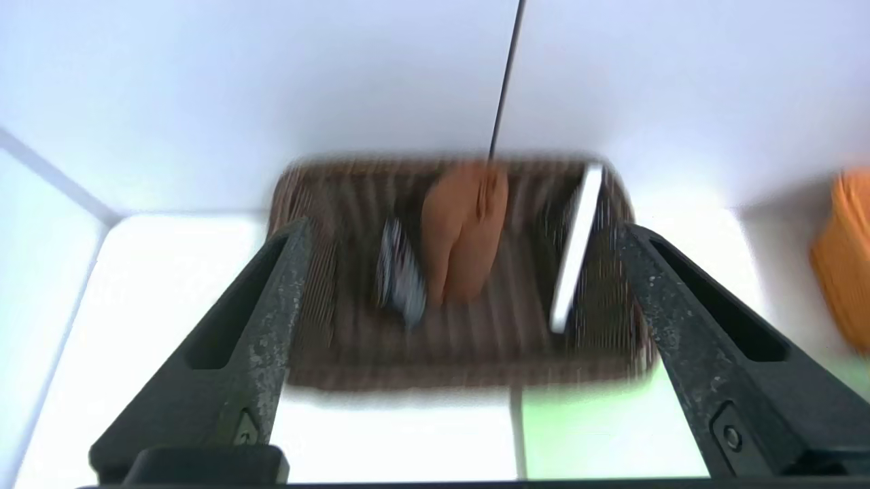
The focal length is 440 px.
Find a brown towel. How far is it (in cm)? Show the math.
Position in the image: (466, 199)
Opposite edges: (421, 234), (500, 234)
Size in the image = 500 - 421 = 79 px
Physical size: about 7.0 cm
Depth = focal length * physical size / size in the image = 440 * 7.0 / 79 = 39.0 cm
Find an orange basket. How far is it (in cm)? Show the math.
Position in the image: (841, 248)
Opposite edges: (840, 175), (840, 330)
Size in the image = 330 - 175 = 155 px
Physical size: about 15.4 cm
Depth = focal length * physical size / size in the image = 440 * 15.4 / 155 = 43.7 cm
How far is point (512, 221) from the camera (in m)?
0.46
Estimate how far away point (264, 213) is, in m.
0.49
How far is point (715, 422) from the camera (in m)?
0.08
